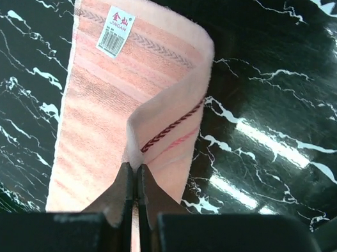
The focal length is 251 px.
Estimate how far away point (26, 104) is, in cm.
39.2
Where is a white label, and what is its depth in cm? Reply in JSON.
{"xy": [117, 28], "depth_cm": 24.9}
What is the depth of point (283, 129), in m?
0.217
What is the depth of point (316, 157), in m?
0.215
